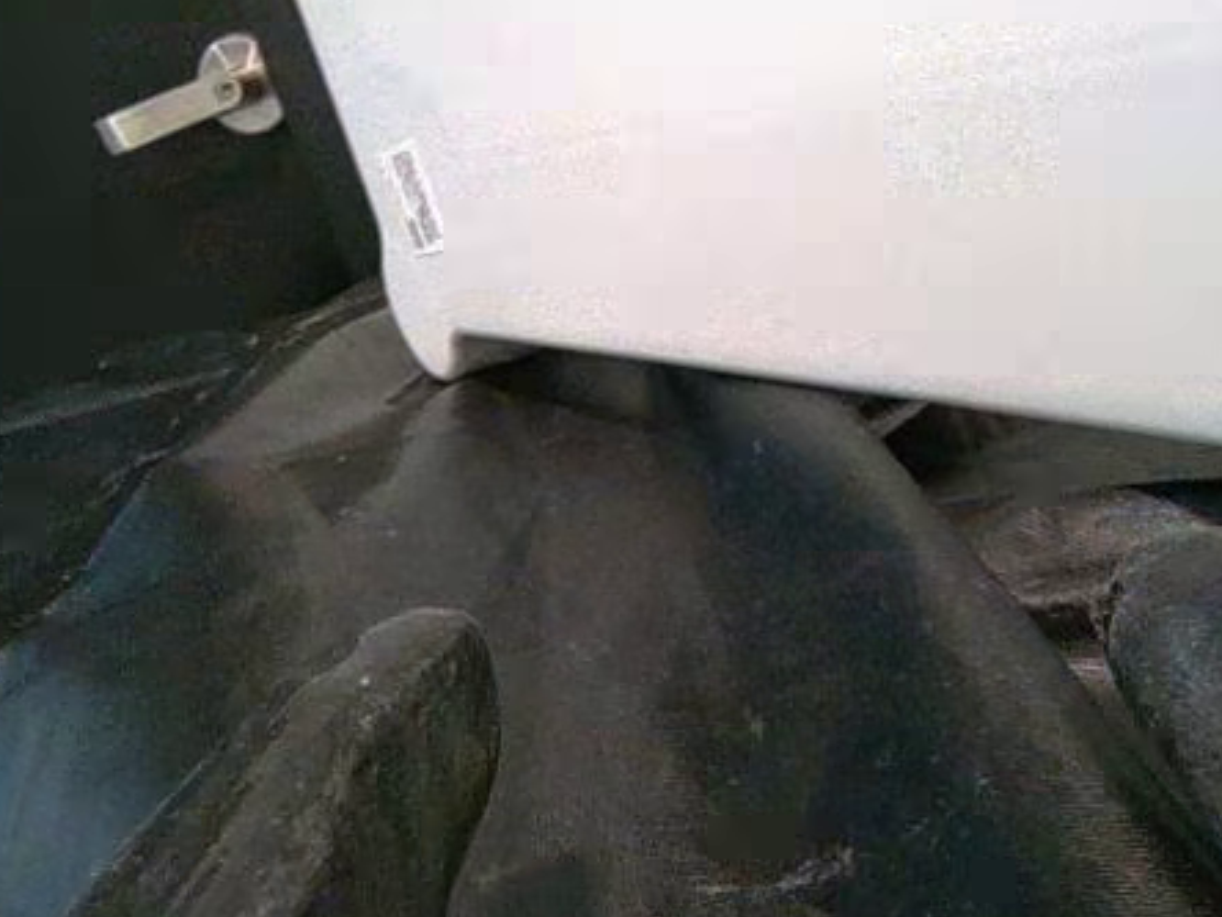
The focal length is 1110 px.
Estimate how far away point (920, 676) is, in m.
0.145
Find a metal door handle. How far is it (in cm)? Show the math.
Location: (185, 97)
Endpoints: (99, 137), (267, 76)
Apparent span = √((267 − 99)² + (137 − 76)²) = 179 px
Physical span ≈ 11.5 cm
Depth = focal length × physical span / apparent span = 1110 × 11.5 / 179 = 71.3 cm
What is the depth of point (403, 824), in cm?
7.9
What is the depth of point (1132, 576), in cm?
10.1
